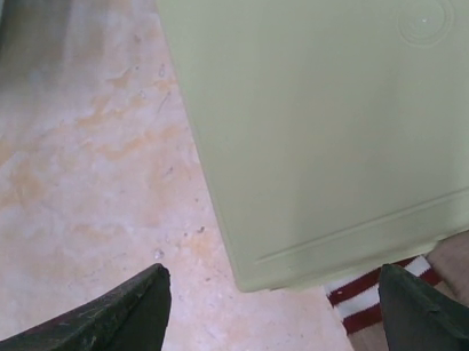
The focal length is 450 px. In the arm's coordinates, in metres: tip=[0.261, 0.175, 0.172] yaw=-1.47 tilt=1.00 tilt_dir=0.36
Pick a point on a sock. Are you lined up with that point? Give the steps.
Sock: pixel (352, 296)
Going straight down, the gripper lands at: (333, 264)
Gap right in the picture ≈ -0.008 m (measured parallel to the ground, though from here the point appears right of the landing spot)
Gap up in the picture ≈ -0.023 m
Picture right, in the arm's axes = (cos(yaw), sin(yaw)) = (cos(-1.47), sin(-1.47)) = (0.101, -0.995)
Picture up, in the arm's axes = (-sin(yaw), cos(yaw)) = (0.995, 0.101)
Move = gap right · picture right + gap up · picture up = -0.008 · (0.101, -0.995) + (-0.023) · (0.995, 0.101) = (-0.024, 0.006) m
Goal = tip + move = (0.261, 0.175) + (-0.024, 0.006) = (0.237, 0.181) m
Distance to move = √((-0.024)² + 0.006²) = 0.025 m
Lined up (within 0.02 m)? 0.025 ≥ 0.02, so no
